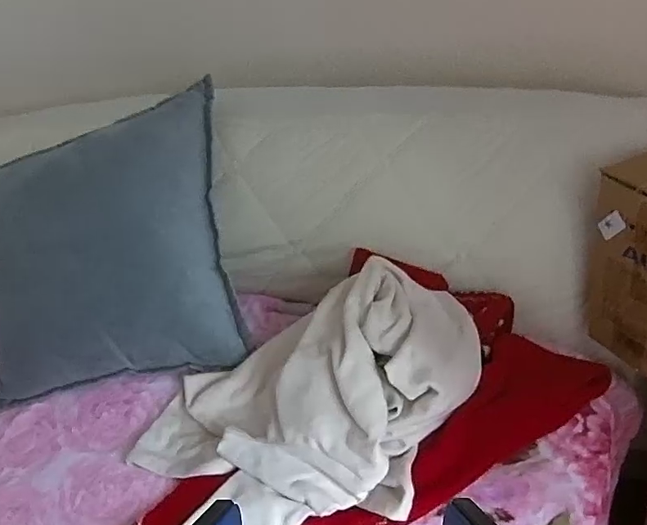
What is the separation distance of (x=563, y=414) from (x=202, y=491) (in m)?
0.46

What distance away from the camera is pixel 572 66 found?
2.666 feet

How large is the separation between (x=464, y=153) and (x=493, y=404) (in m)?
0.34

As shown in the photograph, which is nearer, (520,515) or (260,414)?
(520,515)

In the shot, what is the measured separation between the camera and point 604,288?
74.4 cm

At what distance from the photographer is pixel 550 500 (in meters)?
0.64

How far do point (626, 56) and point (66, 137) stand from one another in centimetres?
99.4

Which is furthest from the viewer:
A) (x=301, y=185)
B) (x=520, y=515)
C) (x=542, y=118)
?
(x=301, y=185)

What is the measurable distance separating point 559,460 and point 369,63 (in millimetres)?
653

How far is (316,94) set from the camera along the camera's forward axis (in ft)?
3.03

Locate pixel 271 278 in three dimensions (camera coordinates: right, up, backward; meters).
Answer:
(-0.086, -0.026, -1.011)

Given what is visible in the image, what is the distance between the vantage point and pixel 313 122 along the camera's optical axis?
0.91 metres

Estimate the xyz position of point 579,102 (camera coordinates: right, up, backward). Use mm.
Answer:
(339, 226, -756)

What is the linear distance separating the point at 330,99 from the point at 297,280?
11.66 inches

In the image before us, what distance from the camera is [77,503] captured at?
703 millimetres

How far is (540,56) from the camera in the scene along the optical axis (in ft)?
2.71

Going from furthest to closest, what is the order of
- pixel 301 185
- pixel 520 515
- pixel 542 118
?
pixel 301 185
pixel 542 118
pixel 520 515

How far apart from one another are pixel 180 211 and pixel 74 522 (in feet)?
1.57

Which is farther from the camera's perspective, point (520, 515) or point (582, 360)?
point (582, 360)

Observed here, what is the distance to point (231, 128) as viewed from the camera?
0.96 metres

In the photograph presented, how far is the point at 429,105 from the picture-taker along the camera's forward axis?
2.748 feet

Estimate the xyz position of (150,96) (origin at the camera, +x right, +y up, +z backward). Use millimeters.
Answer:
(-313, 311, -1064)

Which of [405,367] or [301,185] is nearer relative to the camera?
[405,367]
